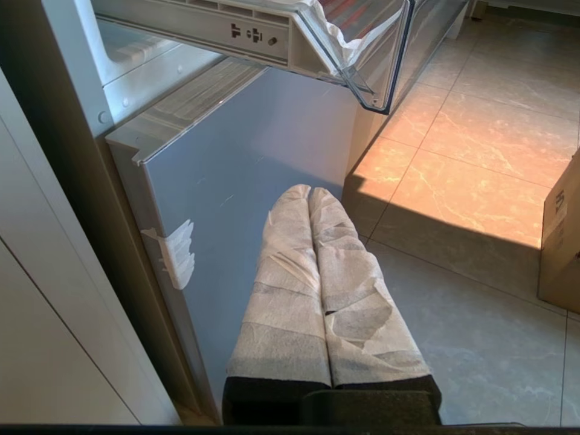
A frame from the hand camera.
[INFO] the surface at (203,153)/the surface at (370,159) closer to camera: the surface at (203,153)
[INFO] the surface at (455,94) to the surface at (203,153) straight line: 2.02 m
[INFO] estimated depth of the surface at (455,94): 2.11 m
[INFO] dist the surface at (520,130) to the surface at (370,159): 0.77 m
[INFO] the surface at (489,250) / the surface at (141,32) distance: 1.28 m
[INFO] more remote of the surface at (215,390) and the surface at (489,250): the surface at (489,250)
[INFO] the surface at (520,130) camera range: 1.88 m
